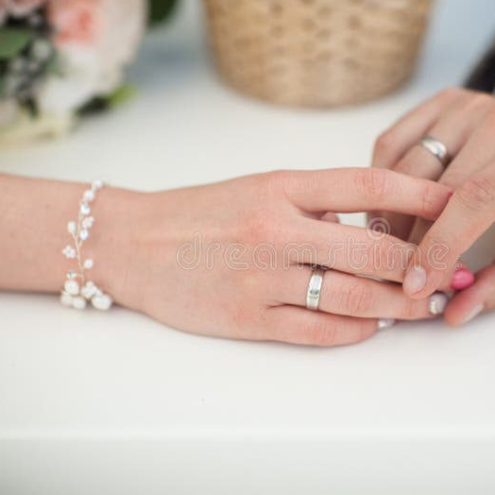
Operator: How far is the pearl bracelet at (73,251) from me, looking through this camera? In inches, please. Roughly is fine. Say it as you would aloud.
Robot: twenty inches
